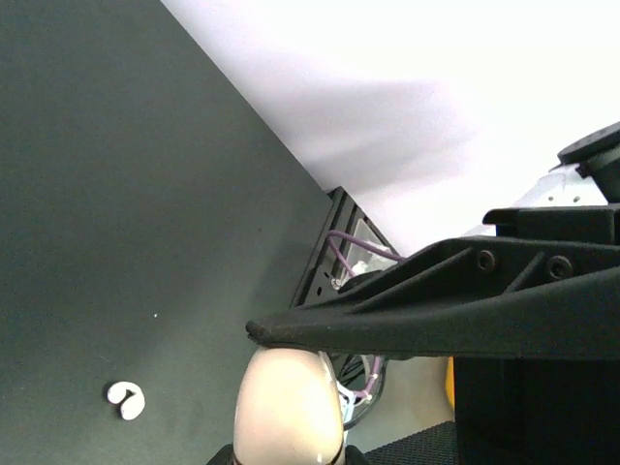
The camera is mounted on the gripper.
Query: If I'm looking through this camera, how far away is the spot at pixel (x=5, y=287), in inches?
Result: Approximately 10.9 in.
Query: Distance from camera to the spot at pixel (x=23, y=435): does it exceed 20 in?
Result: no
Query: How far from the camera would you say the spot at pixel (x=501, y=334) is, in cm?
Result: 8.9 cm.
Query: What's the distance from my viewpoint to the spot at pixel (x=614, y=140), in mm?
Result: The camera is 397 mm from the spot at pixel (x=614, y=140).
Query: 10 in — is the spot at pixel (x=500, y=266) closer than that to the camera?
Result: yes
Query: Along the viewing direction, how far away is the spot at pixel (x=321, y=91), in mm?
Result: The spot at pixel (x=321, y=91) sits about 632 mm away.
